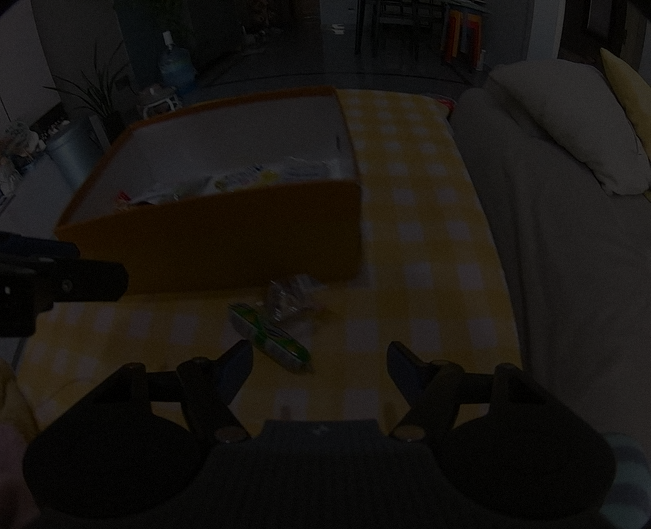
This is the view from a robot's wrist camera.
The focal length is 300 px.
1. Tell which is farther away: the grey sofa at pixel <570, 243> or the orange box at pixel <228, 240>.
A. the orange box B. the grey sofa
B
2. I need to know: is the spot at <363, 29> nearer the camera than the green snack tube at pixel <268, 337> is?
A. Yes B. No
B
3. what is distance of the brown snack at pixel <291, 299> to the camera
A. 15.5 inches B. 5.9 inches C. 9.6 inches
C
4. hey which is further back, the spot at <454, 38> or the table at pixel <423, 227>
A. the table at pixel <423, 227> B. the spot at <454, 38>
B
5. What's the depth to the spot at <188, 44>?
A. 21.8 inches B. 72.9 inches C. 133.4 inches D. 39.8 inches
B
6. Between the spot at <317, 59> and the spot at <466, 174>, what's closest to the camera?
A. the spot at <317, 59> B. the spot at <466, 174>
B
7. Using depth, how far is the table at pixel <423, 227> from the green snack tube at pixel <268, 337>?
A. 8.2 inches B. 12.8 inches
A
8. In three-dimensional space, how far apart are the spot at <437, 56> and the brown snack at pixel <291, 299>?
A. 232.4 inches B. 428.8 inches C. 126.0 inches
C
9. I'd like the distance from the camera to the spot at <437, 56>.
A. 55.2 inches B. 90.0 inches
B
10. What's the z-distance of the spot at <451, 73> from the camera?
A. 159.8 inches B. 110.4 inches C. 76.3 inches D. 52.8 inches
C
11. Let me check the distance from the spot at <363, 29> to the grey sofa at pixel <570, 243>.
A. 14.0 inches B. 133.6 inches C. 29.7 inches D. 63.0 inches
B
